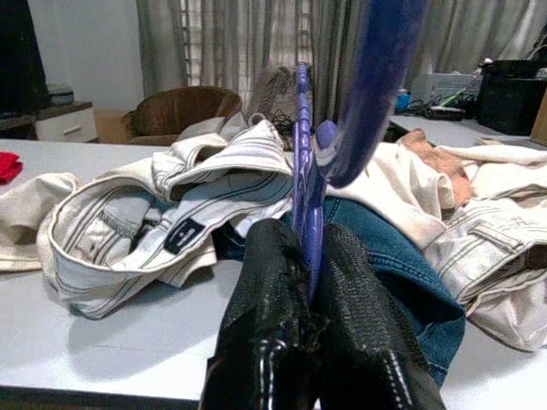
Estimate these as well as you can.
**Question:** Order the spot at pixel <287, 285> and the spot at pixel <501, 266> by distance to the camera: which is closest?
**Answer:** spot at pixel <287, 285>

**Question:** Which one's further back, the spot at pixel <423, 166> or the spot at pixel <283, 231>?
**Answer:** spot at pixel <423, 166>

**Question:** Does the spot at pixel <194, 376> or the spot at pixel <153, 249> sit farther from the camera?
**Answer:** spot at pixel <153, 249>

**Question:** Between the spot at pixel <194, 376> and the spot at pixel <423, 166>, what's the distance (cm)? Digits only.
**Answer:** 28.5

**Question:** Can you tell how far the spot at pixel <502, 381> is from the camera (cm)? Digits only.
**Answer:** 26.7

